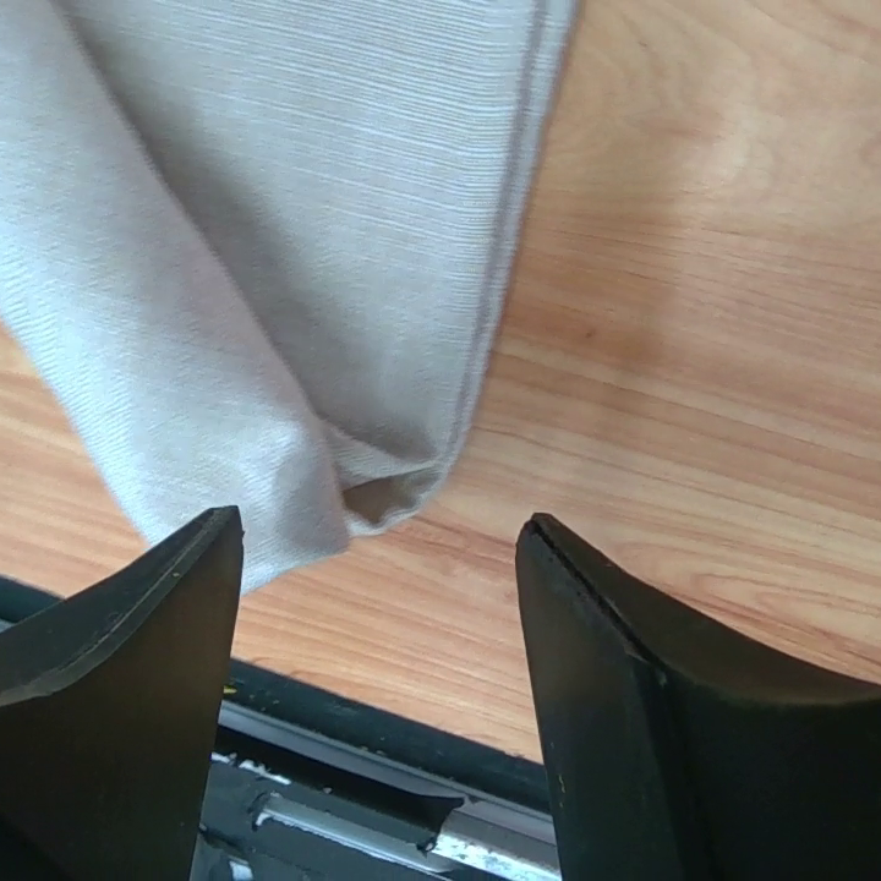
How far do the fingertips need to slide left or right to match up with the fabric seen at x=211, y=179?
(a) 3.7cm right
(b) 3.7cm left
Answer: b
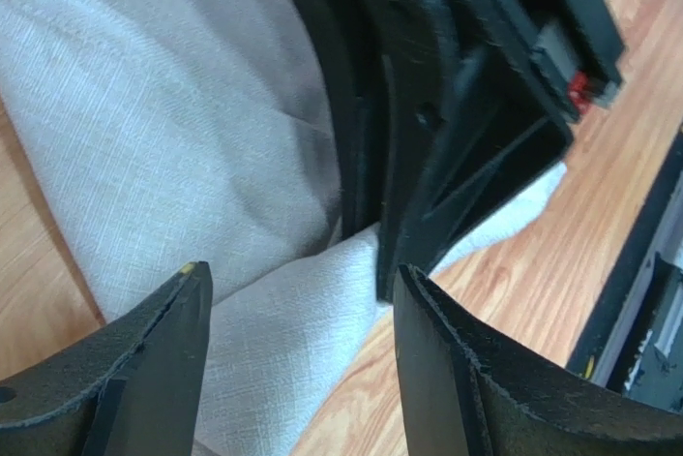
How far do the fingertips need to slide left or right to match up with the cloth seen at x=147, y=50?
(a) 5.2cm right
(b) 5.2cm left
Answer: b
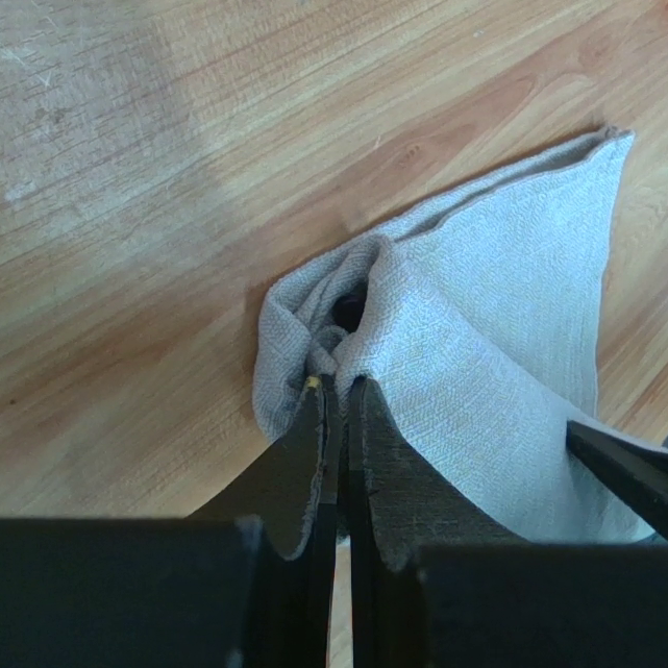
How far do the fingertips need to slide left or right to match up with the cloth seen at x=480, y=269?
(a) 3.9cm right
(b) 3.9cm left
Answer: a
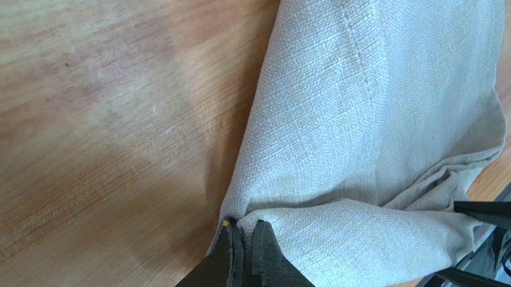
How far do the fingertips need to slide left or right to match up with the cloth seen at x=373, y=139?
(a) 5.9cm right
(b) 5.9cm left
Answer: a
